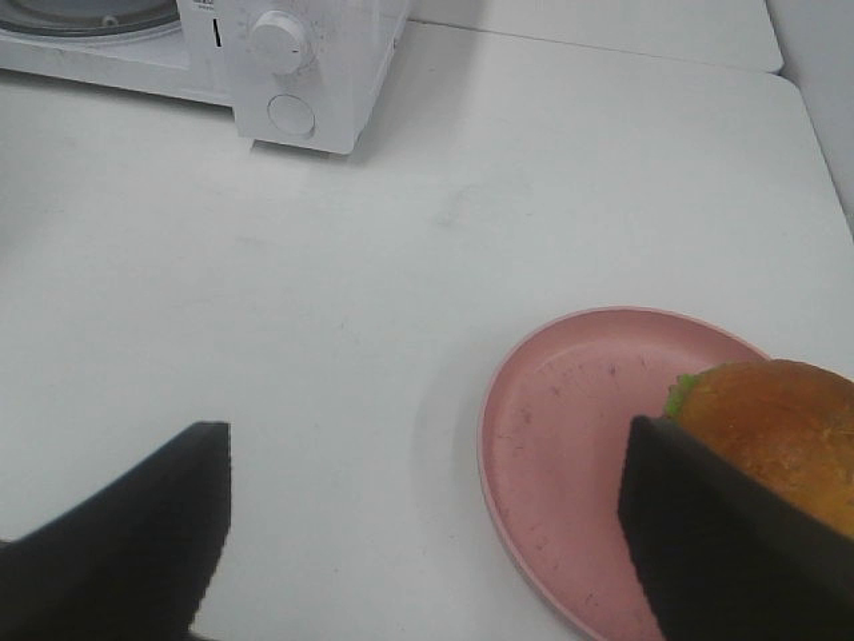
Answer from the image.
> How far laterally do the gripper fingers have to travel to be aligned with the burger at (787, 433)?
Right by 15.3 cm
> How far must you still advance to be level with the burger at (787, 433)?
Around 13.6 cm
